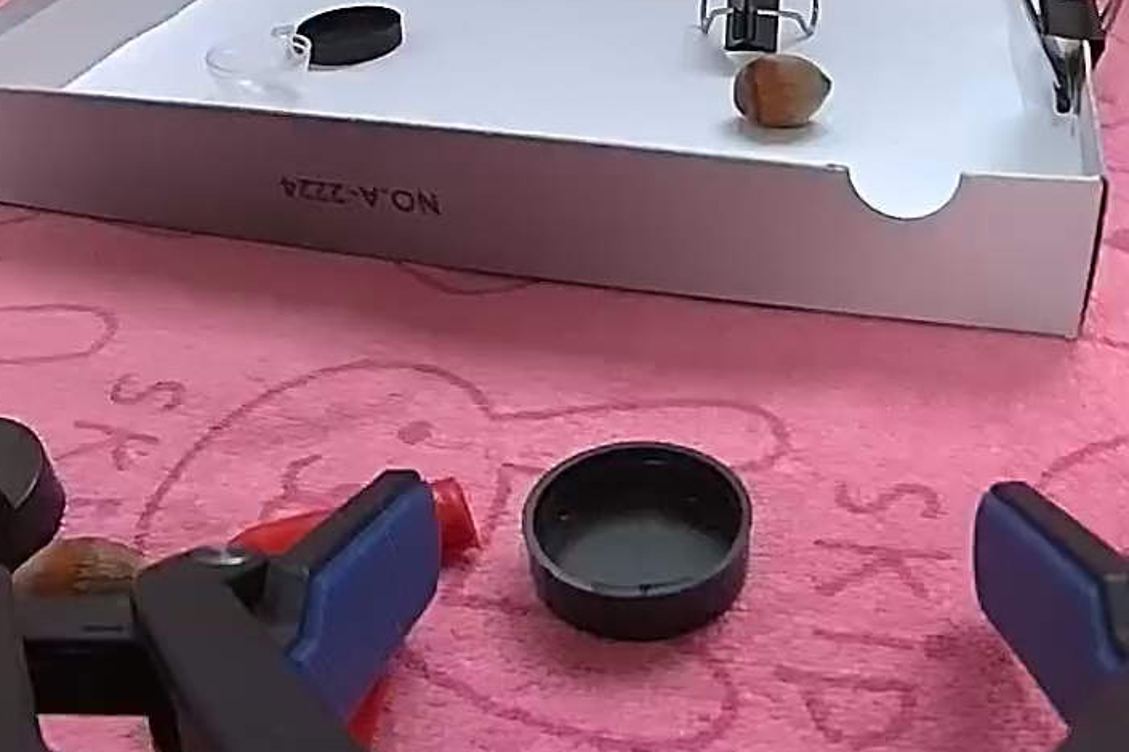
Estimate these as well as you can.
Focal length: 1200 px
Reading the image from right to left, which do you come to first, the black cap at x=638, y=535 or the black round lid? the black cap
Which side of the black round lid, right or left from the camera's view, is nearer to the black cap at x=638, y=535 for a hand to reach in? right
Switching sharp focus from the black round lid to the black cap at x=638, y=535, should the focus distance move nearer or farther? nearer
